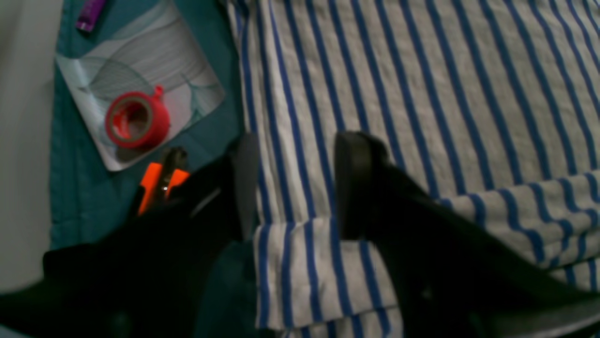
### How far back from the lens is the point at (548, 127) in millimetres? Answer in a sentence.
The image puts the point at (548, 127) at a depth of 168 mm.

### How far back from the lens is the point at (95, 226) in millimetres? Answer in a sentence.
The point at (95, 226) appears at a camera distance of 214 mm.

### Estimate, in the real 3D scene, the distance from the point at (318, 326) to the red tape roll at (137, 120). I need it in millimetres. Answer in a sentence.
Taking depth into account, the point at (318, 326) and the red tape roll at (137, 120) are 219 mm apart.

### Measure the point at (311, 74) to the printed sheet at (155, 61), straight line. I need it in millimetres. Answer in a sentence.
The point at (311, 74) and the printed sheet at (155, 61) sit about 144 mm from each other.

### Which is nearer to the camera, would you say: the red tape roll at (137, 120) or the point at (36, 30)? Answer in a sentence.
Looking at the red tape roll at (137, 120) and the point at (36, 30), the camera sits closer to the red tape roll at (137, 120).

